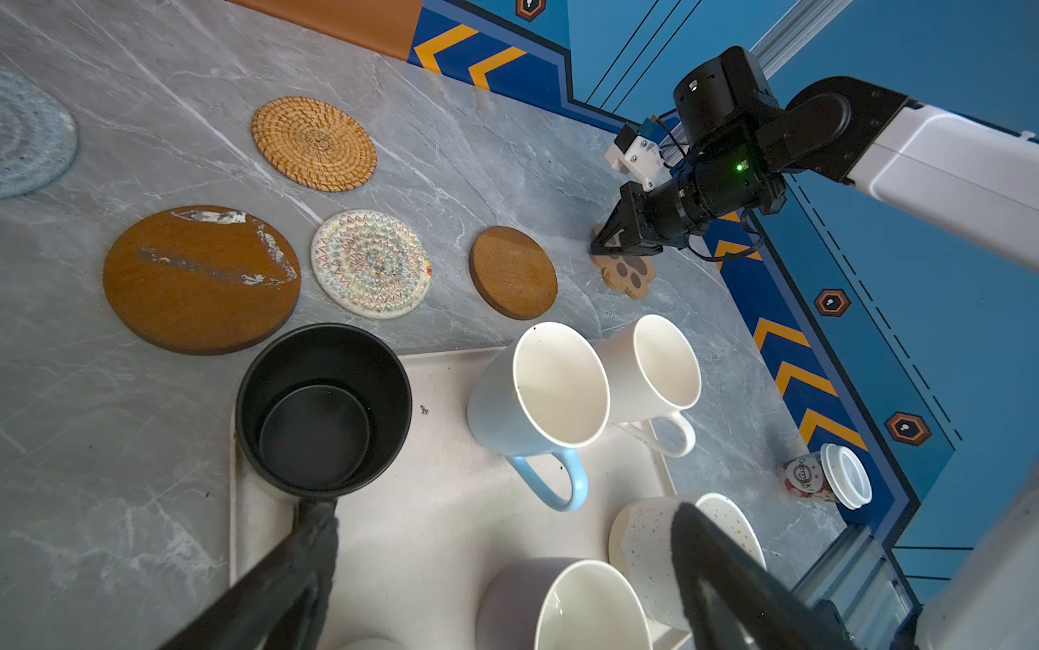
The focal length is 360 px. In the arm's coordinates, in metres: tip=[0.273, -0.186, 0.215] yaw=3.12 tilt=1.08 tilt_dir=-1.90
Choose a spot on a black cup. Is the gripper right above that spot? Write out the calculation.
Black cup: at (324, 406)
Going straight down, the gripper lands at: (355, 542)
Error right in the picture ≈ -0.038 m
Error up in the picture ≈ 0.079 m
Picture right, in the arm's axes = (cos(yaw), sin(yaw)) = (cos(3.12), sin(3.12)) = (-1.000, 0.022)
Picture up, in the arm's axes = (-sin(yaw), cos(yaw)) = (-0.022, -1.000)
Move = error right × picture right + error up × picture up = -0.038 × (-1.000, 0.022) + 0.079 × (-0.022, -1.000) = (0.036, -0.080) m
New position = tip + move = (0.273, -0.186) + (0.036, -0.080) = (0.309, -0.266) m
Length of the move = √(0.036² + (-0.080)²) = 0.088 m
Lined up (within 0.02 m)? 0.088 ≥ 0.02, so no
